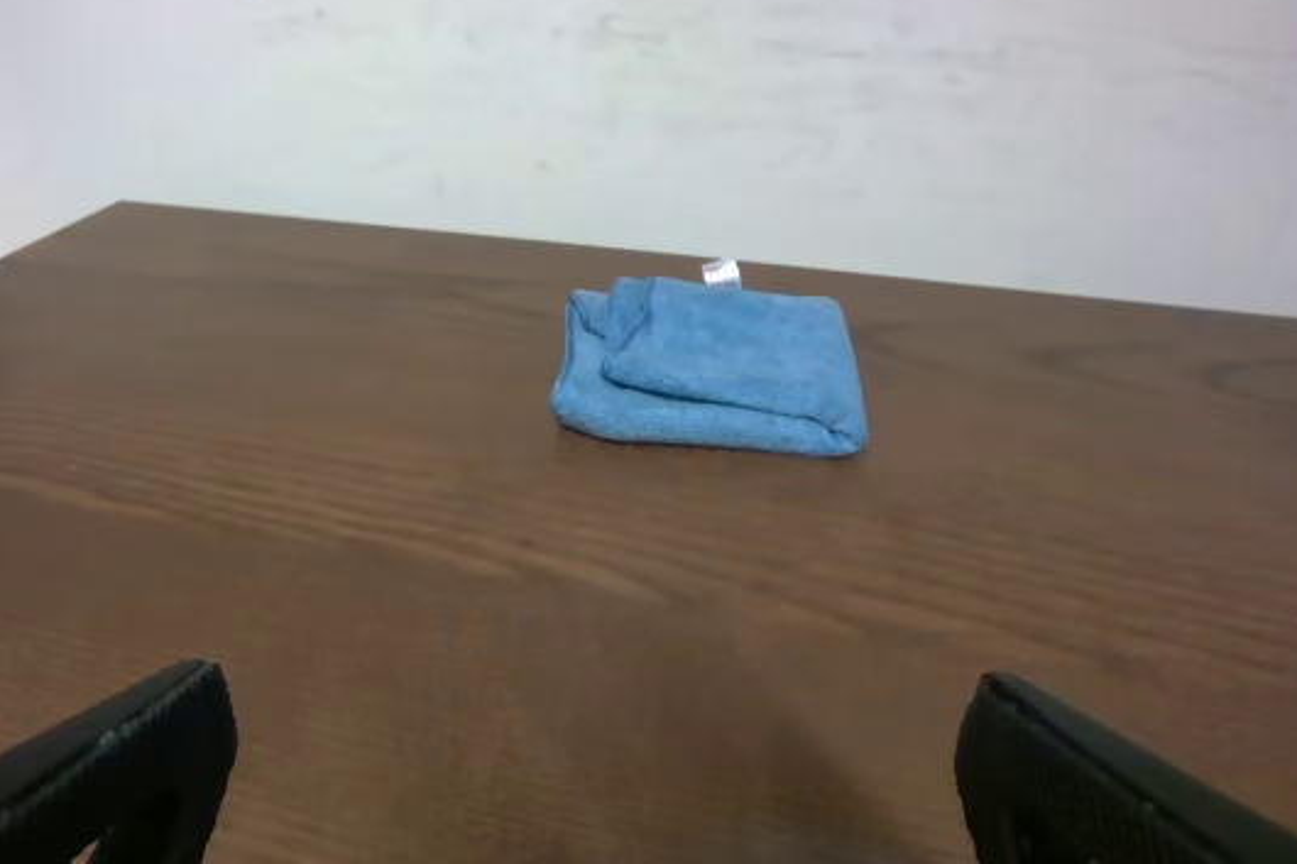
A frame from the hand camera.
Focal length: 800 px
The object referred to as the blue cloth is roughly 15.5 cm long.
